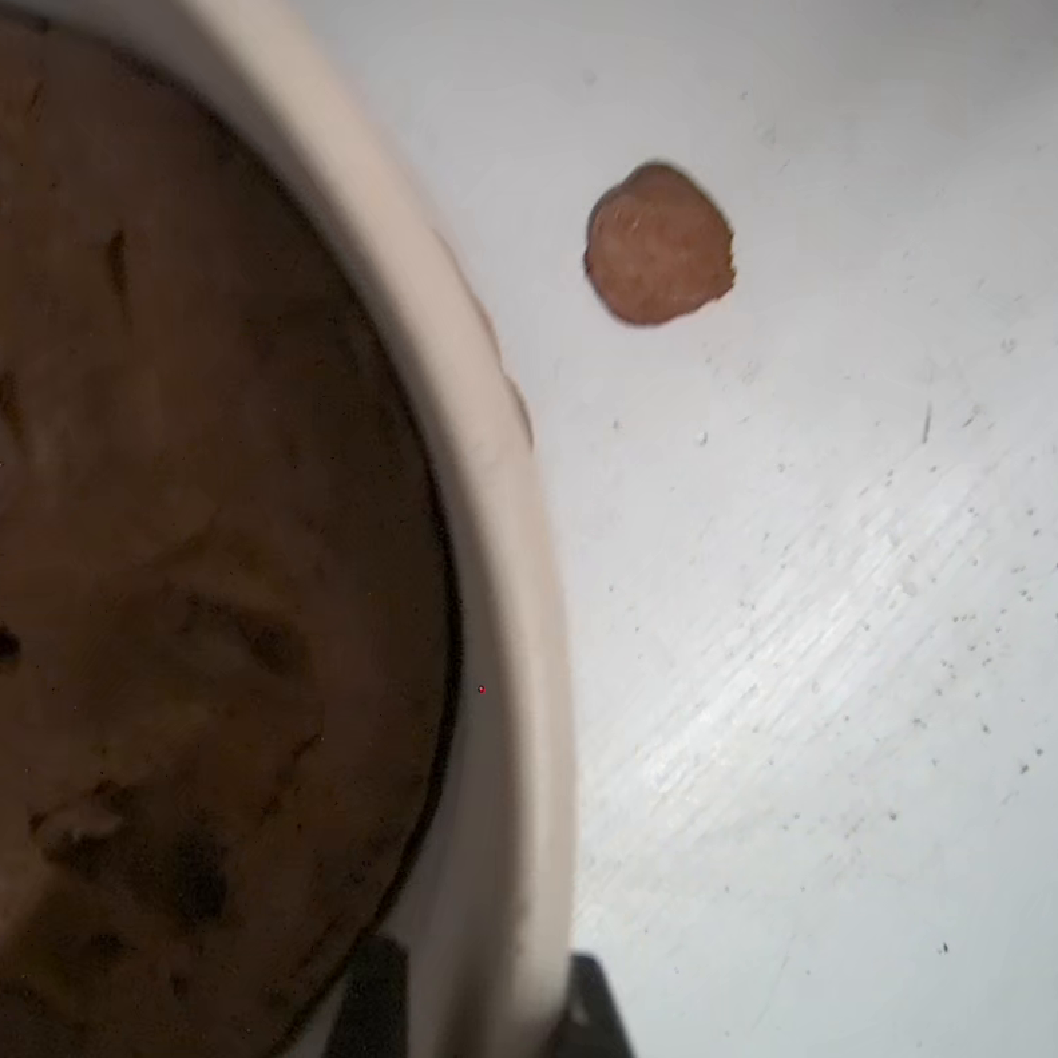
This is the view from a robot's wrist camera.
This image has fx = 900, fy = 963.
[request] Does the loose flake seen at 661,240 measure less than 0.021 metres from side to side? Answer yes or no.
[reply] No.
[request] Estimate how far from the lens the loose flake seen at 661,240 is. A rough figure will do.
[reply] 10 inches.
